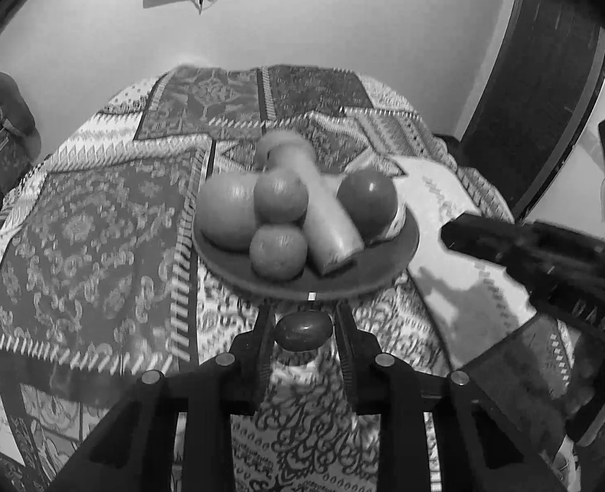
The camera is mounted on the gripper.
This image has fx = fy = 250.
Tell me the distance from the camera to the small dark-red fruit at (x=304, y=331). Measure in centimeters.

11.1

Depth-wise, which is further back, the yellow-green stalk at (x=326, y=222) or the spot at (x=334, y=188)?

spot at (x=334, y=188)

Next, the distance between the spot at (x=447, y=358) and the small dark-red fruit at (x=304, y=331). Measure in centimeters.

12.4

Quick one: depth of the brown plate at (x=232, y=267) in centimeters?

16.6

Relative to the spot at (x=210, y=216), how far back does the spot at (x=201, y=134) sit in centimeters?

14.4

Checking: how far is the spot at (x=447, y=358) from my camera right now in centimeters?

15.3

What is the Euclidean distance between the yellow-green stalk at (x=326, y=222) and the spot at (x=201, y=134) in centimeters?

25.2

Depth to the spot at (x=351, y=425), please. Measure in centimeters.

12.3

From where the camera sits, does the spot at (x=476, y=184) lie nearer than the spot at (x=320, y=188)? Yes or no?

No.

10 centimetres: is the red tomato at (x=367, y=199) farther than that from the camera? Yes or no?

Yes.

